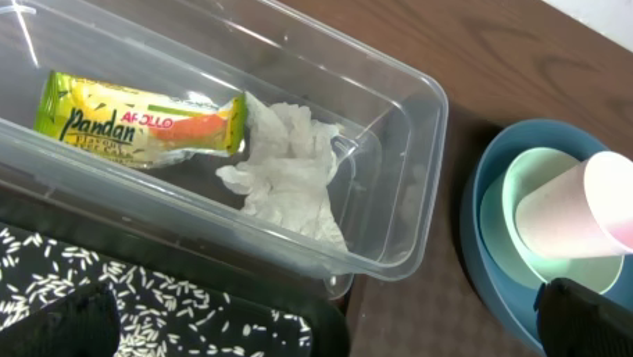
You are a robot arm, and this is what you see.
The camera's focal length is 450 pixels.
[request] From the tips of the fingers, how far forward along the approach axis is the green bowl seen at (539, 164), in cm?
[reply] roughly 25 cm
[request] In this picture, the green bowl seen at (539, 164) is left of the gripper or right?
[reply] right
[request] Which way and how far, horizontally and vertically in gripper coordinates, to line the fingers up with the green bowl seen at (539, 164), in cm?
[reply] right 18 cm, down 10 cm
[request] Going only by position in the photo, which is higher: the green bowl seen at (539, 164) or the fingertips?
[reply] the green bowl seen at (539, 164)
